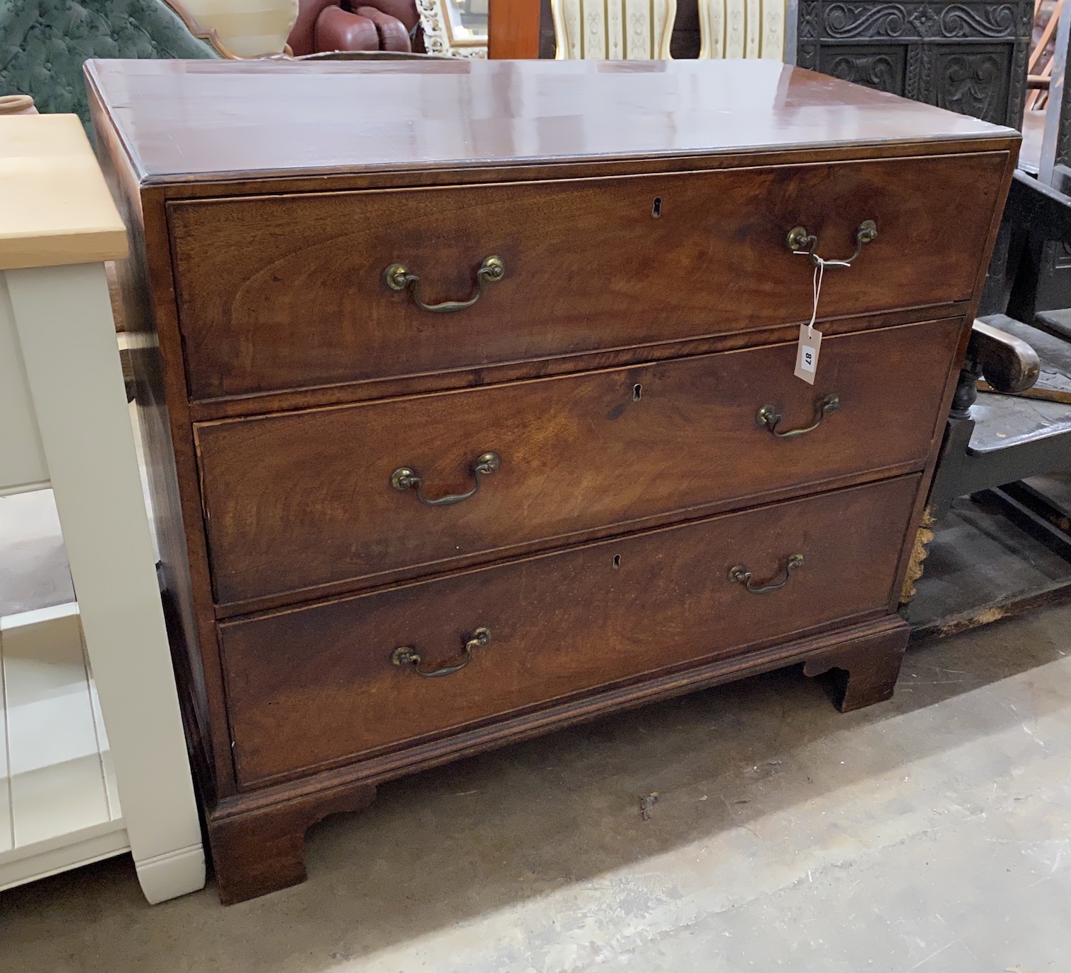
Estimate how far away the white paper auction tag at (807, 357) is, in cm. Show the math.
Endpoints: (811, 326), (804, 380)
True size ≈ 6.0 cm
Size in pixels = √((811 − 804)² + (380 − 326)²) = 54 px
Focal length ≈ 980 px
Distance = focal length × true size ÷ size in pixels = 980 × 6.0 ÷ 54 = 108.9 cm
